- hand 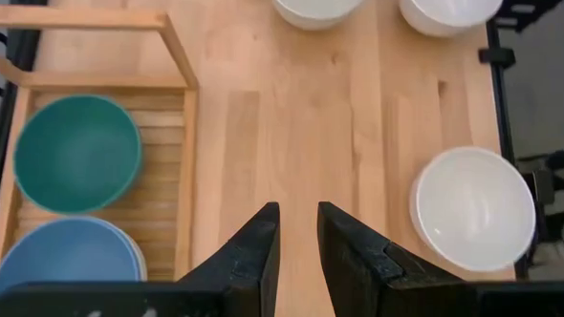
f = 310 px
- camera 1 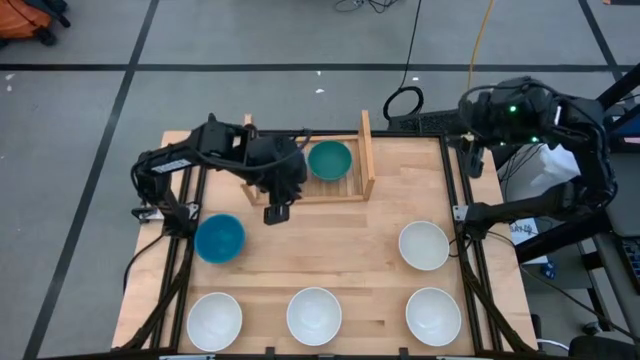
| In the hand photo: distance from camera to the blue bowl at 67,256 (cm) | 36.5 |
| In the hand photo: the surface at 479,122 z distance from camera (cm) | 48.8 |
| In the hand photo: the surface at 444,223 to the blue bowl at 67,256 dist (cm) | 49.1 |
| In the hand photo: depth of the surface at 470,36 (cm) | 51.9 |
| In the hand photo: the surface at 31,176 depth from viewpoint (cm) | 36.2 |
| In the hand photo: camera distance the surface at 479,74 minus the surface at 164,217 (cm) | 8.9 |
